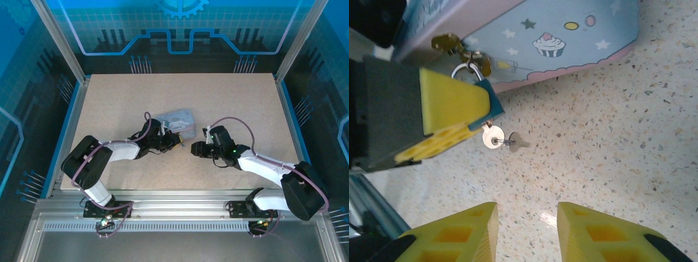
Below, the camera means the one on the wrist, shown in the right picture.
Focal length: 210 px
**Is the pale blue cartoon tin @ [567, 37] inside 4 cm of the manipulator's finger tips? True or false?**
False

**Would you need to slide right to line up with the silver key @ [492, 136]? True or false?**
False

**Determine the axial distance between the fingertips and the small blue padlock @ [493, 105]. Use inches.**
Around 2.2 in to go.

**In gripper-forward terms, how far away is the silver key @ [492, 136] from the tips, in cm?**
About 4.9 cm, forward only.

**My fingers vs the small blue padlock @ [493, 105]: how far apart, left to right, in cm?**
Roughly 2.0 cm to the left.

